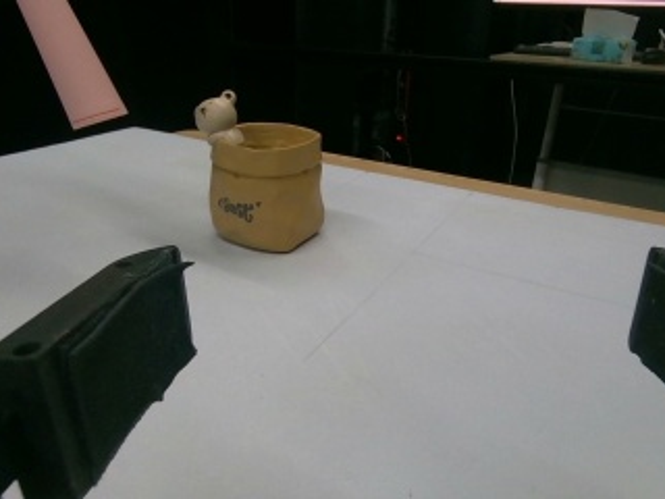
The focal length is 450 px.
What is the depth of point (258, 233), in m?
0.32
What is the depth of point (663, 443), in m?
0.18
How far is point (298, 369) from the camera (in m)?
0.22
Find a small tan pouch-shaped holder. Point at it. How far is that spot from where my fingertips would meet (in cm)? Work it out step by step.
Where the fingertips would meet: pixel (406, 284), depth ~ 11.2 cm
Small tan pouch-shaped holder: pixel (267, 200), depth ~ 30.4 cm
Ahead = object depth - fingertip depth = 30.4 - 11.2 = 19.2 cm
Right of the fingertips ~ -7.8 cm
Down from the fingertips ~ -4.2 cm
Straight-line distance = sqrt(ahead**2 + right**2 + down**2) = sqrt(19.2**2 + (-7.8)**2 + (-4.2)**2) = 21.1 cm
